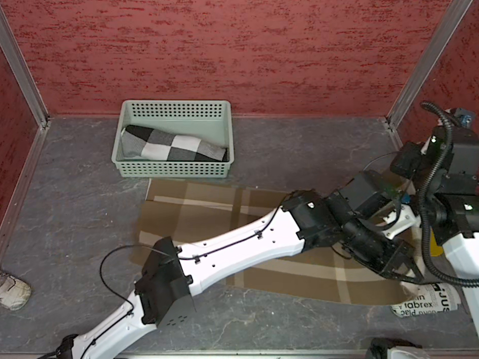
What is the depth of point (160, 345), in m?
0.800
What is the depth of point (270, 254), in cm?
54.3
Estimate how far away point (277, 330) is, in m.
0.824
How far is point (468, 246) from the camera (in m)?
0.467
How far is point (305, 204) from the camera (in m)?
0.559
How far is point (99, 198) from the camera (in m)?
1.033
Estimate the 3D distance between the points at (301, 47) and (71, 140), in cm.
75.1
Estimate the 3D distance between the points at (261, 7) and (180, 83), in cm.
33.5
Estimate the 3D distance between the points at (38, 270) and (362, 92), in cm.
107.3
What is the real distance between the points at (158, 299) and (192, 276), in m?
0.069
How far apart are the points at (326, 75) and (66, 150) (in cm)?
83.5
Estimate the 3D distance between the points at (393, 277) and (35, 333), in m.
0.742
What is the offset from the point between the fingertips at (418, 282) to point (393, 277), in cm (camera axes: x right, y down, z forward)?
-5.2, -1.6, -2.1
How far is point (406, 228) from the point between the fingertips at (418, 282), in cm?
10.9
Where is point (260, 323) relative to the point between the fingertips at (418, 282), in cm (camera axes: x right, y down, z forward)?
-23.9, 16.2, 20.0
